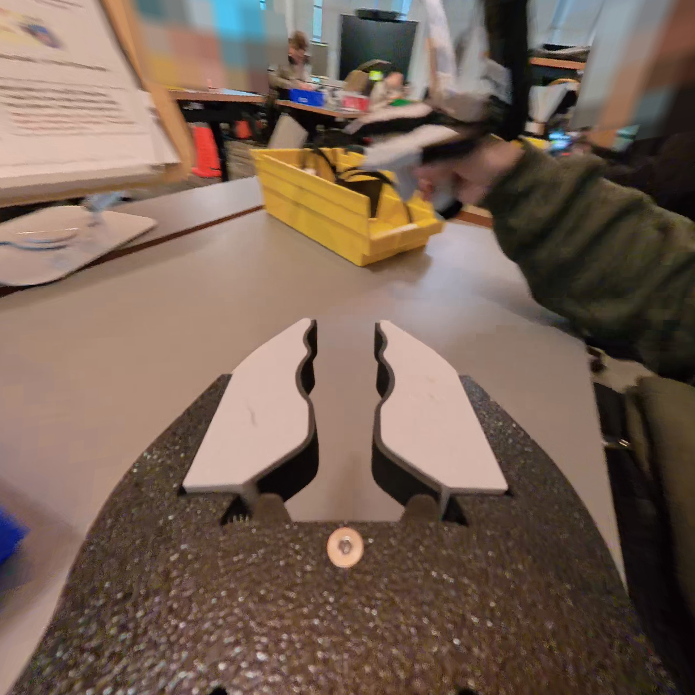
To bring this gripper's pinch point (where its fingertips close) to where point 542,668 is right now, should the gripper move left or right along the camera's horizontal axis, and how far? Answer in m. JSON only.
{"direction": "right", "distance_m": 0.026}

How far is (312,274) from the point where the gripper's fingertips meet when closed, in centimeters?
29.7

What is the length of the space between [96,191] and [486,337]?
480 millimetres

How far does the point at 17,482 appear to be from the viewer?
18.2cm

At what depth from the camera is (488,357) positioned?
325 millimetres

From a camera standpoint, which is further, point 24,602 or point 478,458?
point 24,602

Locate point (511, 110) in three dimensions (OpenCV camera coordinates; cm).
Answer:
(16.0, -23.1, 28.4)

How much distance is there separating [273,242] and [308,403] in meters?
0.46

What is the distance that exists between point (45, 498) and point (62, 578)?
0.169 ft

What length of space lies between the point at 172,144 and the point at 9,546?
439mm

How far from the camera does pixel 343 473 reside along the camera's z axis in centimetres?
21.1

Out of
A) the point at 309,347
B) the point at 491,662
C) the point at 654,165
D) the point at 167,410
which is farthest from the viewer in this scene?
the point at 654,165

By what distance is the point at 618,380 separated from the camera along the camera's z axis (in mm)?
1363

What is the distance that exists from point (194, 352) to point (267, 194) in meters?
0.38

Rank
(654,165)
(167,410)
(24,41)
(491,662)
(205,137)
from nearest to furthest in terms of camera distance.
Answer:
(491,662), (167,410), (24,41), (654,165), (205,137)

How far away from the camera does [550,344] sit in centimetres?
35.8

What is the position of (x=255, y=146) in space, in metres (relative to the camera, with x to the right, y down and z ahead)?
(-1.399, -3.059, 4.444)

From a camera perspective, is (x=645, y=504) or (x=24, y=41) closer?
(x=645, y=504)

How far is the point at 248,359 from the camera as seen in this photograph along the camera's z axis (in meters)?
0.10

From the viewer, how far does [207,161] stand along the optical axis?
2.97 metres

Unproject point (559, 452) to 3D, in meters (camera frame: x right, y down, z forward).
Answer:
(0.178, 0.088, 0.245)

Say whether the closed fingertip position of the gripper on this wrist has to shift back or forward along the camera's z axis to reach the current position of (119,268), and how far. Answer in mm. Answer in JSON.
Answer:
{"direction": "forward", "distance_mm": 228}

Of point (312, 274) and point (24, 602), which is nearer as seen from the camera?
point (24, 602)

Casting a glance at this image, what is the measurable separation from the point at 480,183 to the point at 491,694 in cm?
39.2

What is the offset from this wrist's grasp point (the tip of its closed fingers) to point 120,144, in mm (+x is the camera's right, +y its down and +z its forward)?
(-259, -221, 190)

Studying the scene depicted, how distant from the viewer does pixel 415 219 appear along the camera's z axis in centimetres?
54.6

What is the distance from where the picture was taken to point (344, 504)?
195mm
